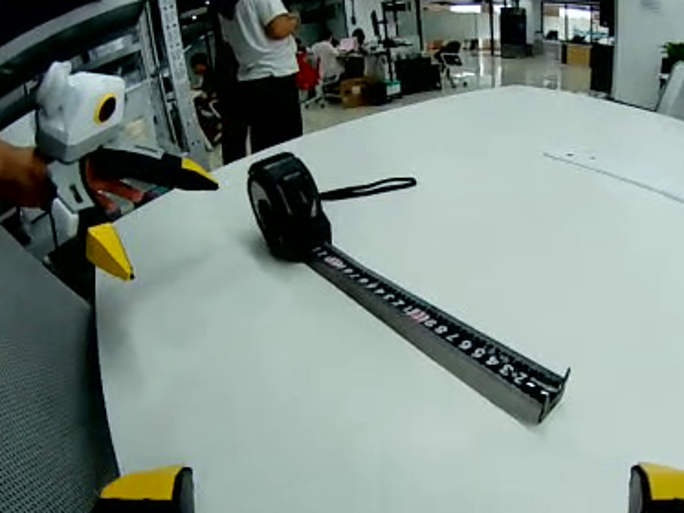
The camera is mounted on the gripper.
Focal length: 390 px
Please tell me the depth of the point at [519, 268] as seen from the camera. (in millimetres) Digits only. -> 279
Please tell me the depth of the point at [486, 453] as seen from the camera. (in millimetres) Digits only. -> 162
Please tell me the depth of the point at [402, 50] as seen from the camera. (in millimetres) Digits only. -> 4817
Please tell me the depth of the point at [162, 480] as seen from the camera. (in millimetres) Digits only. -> 89
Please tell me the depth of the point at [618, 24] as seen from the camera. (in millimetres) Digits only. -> 3788
